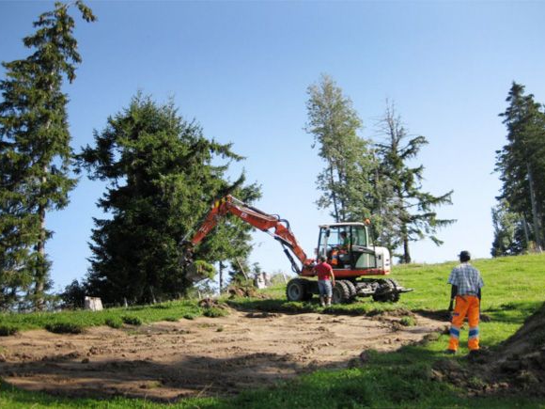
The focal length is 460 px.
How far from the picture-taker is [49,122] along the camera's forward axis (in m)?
25.2

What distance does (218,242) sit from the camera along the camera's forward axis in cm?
2837

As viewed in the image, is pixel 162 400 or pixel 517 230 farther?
pixel 517 230

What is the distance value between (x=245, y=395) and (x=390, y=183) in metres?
36.0

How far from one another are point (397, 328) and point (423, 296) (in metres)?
8.40

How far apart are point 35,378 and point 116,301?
20.1 meters

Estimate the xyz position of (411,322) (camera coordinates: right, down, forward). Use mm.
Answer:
(4436, 3764, 14838)

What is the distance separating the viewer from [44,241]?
78.0ft

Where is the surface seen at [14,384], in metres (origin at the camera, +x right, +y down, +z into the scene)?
(-4.31, 3.00, 7.60)

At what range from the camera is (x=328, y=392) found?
6723 mm

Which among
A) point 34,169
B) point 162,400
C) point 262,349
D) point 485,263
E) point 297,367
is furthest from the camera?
point 485,263

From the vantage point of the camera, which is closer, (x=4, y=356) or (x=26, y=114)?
(x=4, y=356)

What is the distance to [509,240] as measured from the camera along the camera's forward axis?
74.8 metres

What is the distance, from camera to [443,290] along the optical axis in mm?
22962

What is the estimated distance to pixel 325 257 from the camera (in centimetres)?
2039

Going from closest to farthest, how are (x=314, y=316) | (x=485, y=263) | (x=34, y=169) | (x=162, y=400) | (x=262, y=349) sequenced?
(x=162, y=400) < (x=262, y=349) < (x=314, y=316) < (x=34, y=169) < (x=485, y=263)

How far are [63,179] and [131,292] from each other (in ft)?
25.4

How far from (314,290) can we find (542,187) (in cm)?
3953

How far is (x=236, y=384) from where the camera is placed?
8.14 metres

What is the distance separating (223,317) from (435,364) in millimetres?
10905

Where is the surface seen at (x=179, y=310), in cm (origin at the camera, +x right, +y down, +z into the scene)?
(-359, 408, 1759)

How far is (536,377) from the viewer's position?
7.47m

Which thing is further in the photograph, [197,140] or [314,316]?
[197,140]
